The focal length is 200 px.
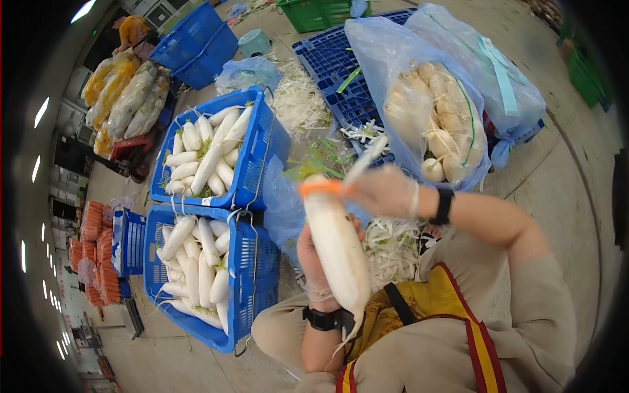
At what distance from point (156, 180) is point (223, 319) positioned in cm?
77.1

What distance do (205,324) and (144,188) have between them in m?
1.878

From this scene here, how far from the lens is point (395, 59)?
47.2cm

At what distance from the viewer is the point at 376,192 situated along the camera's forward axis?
0.275 metres

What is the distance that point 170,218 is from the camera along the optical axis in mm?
813

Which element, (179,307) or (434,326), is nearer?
(434,326)

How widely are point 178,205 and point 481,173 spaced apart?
1.036 m

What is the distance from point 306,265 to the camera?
0.960 ft

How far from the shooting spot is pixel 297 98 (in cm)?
100.8

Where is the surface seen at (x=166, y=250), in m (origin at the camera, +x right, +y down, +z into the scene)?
(-0.626, 0.198, 0.609)

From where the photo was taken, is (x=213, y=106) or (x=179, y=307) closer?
(x=179, y=307)

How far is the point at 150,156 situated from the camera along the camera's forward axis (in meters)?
1.664

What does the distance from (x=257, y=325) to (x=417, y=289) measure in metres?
0.389

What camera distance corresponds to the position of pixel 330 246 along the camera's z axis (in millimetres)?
265

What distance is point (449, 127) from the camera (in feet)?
1.385

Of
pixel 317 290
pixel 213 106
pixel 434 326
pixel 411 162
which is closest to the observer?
pixel 434 326

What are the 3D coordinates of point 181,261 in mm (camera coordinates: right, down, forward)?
(-573, 248, 644)

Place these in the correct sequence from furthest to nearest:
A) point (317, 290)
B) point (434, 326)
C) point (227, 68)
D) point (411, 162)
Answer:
point (227, 68) → point (411, 162) → point (317, 290) → point (434, 326)

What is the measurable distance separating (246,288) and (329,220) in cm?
47.0

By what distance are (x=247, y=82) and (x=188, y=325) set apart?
49.30 inches

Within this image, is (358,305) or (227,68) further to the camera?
(227,68)

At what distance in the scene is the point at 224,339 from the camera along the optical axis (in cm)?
50.8

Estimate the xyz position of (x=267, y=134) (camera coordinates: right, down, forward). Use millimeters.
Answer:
(-207, -249, 706)
